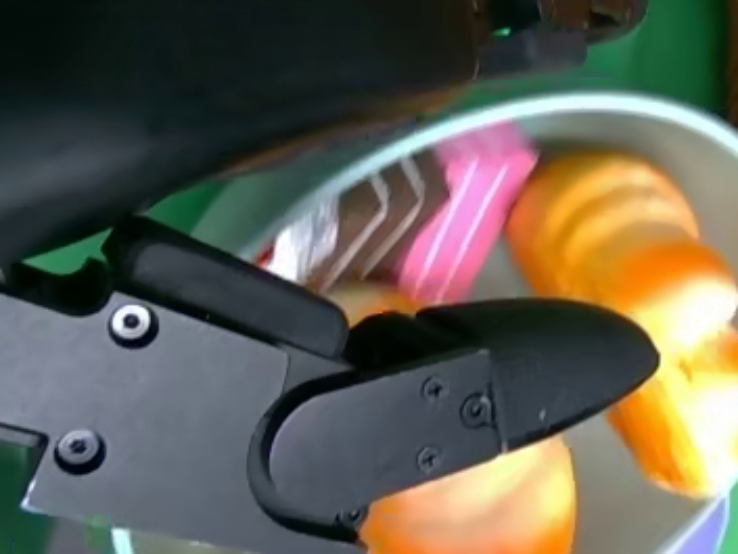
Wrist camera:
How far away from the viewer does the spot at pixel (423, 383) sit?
About 12.4 centimeters.
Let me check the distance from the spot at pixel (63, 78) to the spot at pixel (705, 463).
About 20.6 centimeters.
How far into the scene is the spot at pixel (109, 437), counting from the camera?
About 10.6 centimeters.
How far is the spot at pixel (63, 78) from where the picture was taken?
About 7.1 centimeters.
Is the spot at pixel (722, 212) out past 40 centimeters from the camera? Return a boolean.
False
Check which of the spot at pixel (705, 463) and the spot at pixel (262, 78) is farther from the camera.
The spot at pixel (705, 463).
